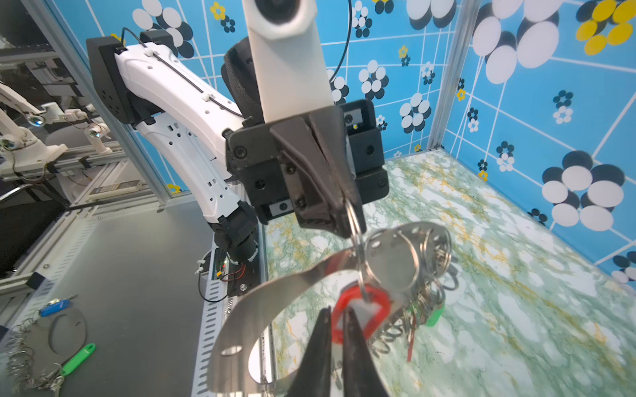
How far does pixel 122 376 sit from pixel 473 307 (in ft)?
2.131

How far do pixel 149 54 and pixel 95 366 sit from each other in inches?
19.85

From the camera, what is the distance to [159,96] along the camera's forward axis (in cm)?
28.4

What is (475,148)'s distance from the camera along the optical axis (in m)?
0.782

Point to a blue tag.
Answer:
(55, 306)

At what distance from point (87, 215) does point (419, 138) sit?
1.166m

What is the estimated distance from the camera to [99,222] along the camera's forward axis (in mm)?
656

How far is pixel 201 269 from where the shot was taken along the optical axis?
53.1cm

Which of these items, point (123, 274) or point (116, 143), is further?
point (116, 143)

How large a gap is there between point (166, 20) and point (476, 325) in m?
0.894

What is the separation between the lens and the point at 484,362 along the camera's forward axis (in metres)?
0.380

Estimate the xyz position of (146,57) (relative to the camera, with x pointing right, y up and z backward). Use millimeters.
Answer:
(-243, 161, -284)

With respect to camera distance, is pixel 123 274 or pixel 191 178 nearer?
pixel 191 178

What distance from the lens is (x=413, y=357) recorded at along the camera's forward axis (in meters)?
0.388

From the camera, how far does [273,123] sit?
0.139 meters

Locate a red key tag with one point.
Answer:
[377,308]

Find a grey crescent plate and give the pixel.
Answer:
(390,265)

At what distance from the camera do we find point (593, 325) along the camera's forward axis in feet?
1.352

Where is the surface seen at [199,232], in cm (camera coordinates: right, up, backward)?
(-37.8, -10.5, -61.5)

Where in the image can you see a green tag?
[435, 316]
